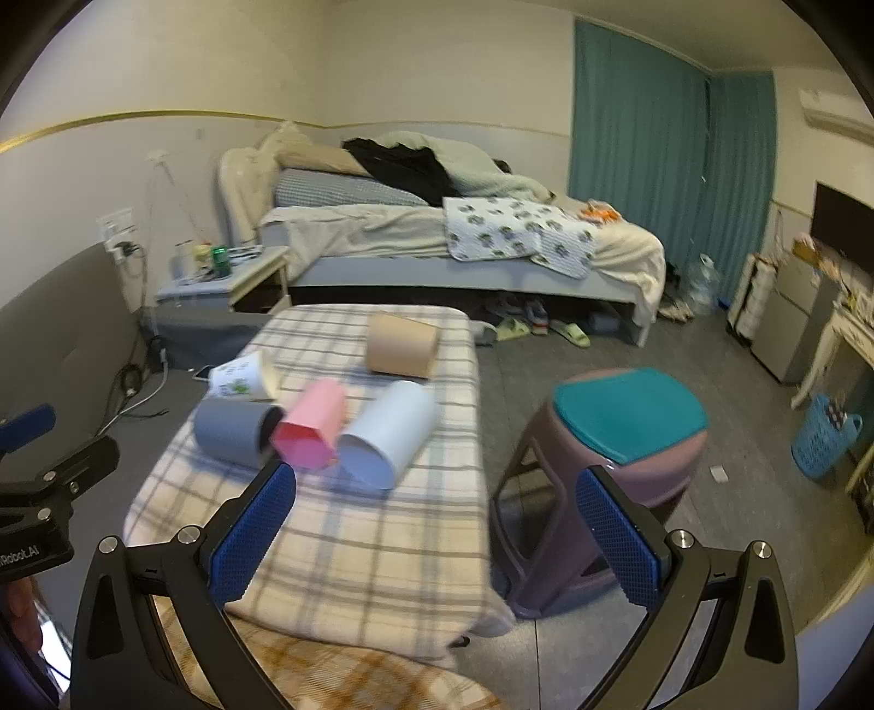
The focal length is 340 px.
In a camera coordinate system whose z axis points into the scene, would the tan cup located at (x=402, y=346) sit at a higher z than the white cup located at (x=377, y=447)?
yes
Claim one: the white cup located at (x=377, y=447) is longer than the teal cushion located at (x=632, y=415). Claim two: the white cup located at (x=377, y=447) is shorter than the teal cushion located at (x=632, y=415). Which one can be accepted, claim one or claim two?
claim two
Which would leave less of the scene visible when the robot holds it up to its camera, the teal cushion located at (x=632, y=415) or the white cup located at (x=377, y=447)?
the teal cushion
